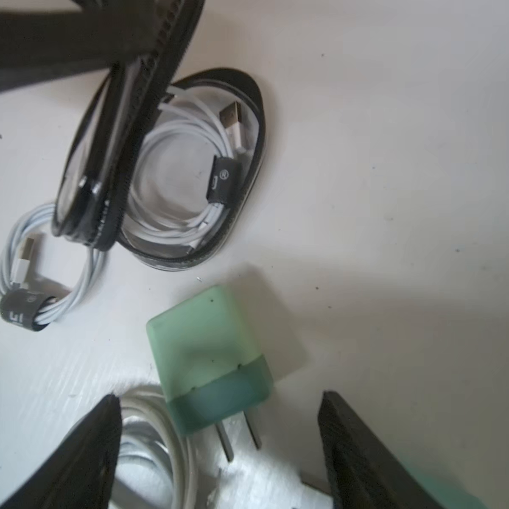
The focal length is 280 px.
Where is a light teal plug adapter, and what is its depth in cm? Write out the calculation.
Pixel: (211, 363)
Opposite edges: (166, 400), (261, 352)
Size in pixels = sqrt((261 - 166)**2 + (400 - 352)**2) = 106 px
Actual size ~ 4.2 cm
Distance = focal length * actual size / size in pixels = 280 * 4.2 / 106 = 11.1 cm
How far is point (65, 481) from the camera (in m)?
0.066
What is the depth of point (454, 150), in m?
0.128
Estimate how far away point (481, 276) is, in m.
0.117
